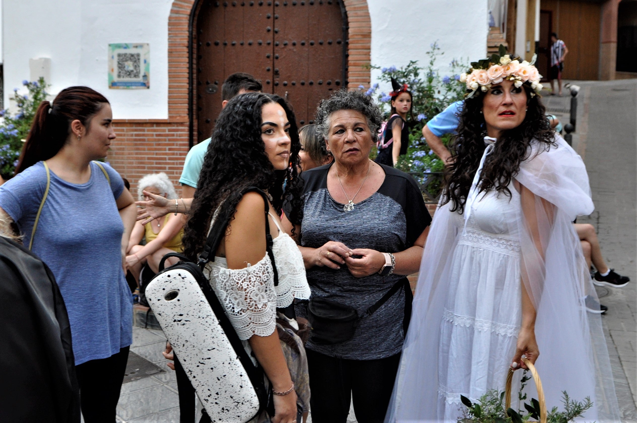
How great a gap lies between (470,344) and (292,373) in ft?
2.87

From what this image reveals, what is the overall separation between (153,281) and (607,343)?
4512mm

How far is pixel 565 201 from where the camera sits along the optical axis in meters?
2.47

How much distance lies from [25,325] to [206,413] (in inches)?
36.2

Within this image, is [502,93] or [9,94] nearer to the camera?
[502,93]

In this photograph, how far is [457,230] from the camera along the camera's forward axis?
2.84 m

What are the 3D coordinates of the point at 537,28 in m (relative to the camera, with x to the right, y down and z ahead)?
(7.53, -6.29, 20.14)

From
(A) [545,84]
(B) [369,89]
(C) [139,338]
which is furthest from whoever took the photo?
(A) [545,84]

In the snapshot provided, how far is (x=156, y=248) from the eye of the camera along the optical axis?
5.39 m

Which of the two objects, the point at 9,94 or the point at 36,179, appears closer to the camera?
the point at 36,179

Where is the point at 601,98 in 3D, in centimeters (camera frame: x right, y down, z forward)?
(904, -361, 1869)

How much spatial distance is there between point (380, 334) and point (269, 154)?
3.48 feet

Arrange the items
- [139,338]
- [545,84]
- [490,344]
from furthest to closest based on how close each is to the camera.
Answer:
[545,84], [139,338], [490,344]

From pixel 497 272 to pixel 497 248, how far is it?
0.11 m

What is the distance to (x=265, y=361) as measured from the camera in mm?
2115

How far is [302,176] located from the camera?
306cm

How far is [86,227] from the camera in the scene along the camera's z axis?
9.05ft

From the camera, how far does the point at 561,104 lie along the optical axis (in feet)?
56.6

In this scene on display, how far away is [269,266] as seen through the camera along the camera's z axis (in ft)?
7.00

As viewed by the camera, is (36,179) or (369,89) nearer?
(36,179)

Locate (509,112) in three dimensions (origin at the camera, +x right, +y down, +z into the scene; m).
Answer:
(0.87, -0.45, 2.68)

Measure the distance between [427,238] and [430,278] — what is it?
7.6 inches

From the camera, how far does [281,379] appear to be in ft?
7.01
